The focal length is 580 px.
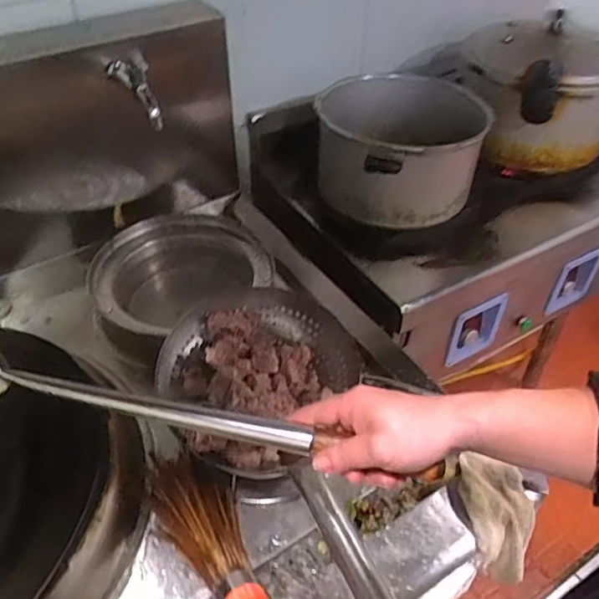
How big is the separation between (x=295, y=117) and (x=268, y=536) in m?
0.87

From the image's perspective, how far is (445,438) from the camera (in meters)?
0.44

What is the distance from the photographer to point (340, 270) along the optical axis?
108.6cm

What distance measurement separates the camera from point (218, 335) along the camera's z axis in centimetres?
86.2

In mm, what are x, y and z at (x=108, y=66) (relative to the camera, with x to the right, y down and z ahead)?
(-304, -370, 926)

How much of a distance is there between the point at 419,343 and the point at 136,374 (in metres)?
0.59

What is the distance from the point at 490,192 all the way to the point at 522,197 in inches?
3.52

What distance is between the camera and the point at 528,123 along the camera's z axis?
1.20 m

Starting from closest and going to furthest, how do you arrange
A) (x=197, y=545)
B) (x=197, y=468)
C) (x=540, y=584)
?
(x=197, y=545) < (x=197, y=468) < (x=540, y=584)

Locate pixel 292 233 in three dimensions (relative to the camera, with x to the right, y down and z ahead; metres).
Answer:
(-0.014, -0.132, 1.171)

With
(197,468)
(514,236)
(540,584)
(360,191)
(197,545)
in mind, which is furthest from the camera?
(540,584)

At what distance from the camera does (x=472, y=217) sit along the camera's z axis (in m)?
1.21

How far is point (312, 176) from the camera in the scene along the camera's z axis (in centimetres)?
134.4

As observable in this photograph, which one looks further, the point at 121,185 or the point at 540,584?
the point at 540,584

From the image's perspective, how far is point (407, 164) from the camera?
101.1 centimetres

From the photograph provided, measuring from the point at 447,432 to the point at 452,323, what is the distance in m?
0.79

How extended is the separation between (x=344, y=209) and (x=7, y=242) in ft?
2.13

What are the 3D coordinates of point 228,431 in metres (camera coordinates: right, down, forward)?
(-0.061, 0.113, 0.501)

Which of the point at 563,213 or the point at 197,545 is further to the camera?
the point at 563,213

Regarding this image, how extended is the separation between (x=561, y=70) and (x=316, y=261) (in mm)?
653

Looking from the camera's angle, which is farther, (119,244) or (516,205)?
(516,205)

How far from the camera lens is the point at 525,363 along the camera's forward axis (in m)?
1.94

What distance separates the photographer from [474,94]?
1172 mm
